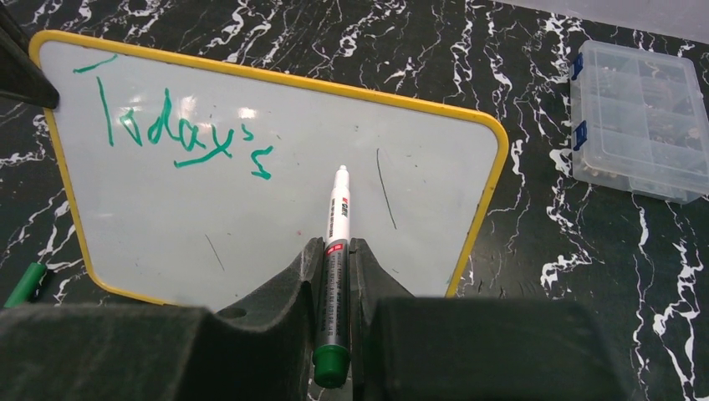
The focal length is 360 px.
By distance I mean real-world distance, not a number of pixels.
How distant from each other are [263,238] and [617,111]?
1.358ft

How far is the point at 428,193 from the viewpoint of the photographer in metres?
0.219

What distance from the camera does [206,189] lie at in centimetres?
24.6

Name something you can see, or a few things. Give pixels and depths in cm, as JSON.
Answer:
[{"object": "green marker", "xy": [336, 242], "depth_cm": 14.2}]

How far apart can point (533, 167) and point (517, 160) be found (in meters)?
0.019

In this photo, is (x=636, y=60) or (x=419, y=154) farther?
(x=636, y=60)

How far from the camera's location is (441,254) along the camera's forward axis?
0.237 metres

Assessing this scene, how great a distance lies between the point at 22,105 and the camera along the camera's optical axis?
43.6 centimetres

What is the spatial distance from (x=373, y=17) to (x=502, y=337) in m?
0.587

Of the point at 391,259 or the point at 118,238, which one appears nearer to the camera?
the point at 391,259

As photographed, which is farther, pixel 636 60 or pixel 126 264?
pixel 636 60

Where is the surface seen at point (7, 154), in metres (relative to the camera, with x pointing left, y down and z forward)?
(0.391, -0.057, 0.403)

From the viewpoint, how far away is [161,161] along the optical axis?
0.242 metres

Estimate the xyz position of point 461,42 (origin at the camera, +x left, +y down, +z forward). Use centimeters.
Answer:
(-15.4, -23.5, 52.1)

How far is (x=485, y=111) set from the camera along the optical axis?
459mm

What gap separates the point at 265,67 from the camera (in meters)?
0.482

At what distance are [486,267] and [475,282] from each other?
2.1 cm

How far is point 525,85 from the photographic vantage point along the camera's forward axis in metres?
0.483
